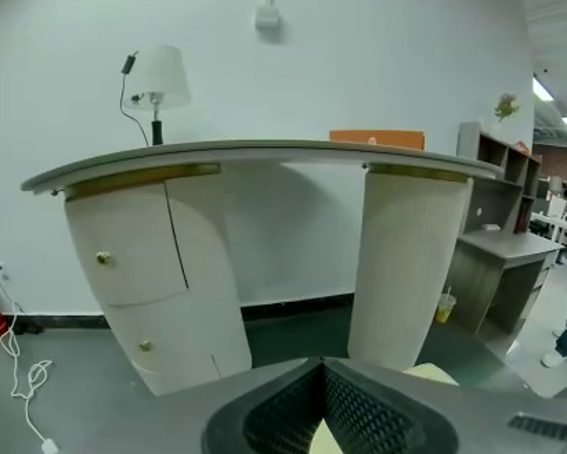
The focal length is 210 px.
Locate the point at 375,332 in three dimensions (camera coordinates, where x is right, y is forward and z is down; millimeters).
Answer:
(278, 551, 325)

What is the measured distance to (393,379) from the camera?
0.07 m

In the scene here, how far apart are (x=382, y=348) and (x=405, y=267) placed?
0.30 meters

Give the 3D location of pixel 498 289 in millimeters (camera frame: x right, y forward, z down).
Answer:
(1497, 963, 399)

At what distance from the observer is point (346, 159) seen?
1.126 ft

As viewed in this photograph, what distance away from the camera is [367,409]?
5.8 centimetres

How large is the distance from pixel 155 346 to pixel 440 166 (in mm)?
716

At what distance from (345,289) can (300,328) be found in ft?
1.00

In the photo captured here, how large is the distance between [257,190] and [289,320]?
638mm

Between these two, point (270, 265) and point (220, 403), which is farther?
point (270, 265)

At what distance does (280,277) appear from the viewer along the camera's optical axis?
964 millimetres

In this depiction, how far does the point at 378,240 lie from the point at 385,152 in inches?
9.71

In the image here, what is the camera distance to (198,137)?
781mm

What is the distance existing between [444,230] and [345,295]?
2.323 ft

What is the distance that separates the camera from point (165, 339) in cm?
41.8

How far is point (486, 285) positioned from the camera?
2.290 feet

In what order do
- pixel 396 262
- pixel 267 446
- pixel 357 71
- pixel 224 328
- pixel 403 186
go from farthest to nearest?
1. pixel 357 71
2. pixel 224 328
3. pixel 396 262
4. pixel 403 186
5. pixel 267 446

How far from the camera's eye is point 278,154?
1.078 ft

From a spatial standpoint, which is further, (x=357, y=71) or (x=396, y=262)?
(x=357, y=71)

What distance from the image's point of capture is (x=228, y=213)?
34.04 inches

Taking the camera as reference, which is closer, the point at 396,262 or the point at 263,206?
the point at 396,262

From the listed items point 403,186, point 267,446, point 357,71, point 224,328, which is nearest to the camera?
point 267,446

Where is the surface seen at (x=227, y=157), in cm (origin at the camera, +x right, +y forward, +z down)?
(-8.6, 32.0, -10.7)
